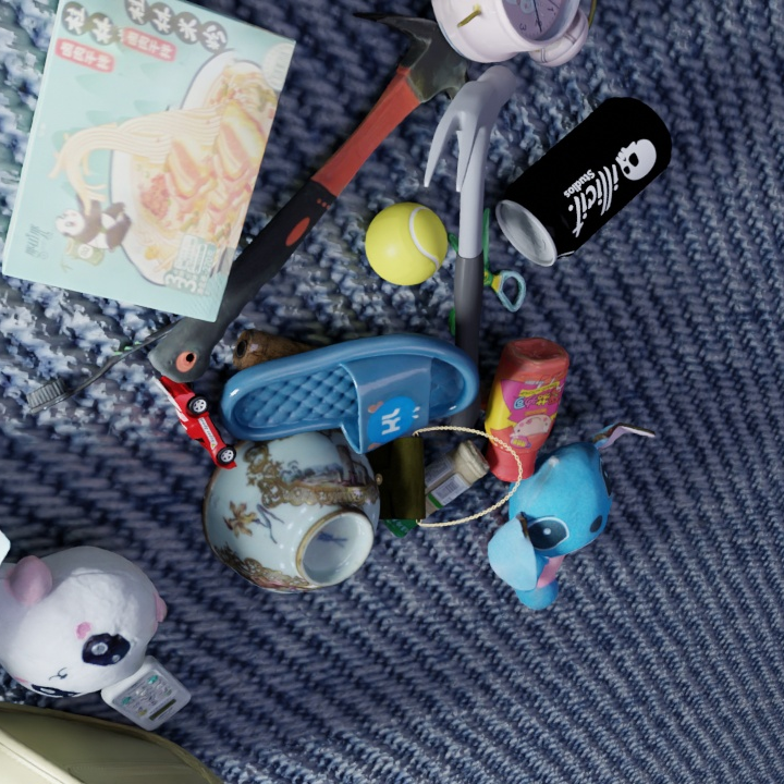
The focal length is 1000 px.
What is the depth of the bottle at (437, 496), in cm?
93.0
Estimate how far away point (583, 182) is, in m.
0.82
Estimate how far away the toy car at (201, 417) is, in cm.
77.5
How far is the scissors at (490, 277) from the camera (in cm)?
89.2
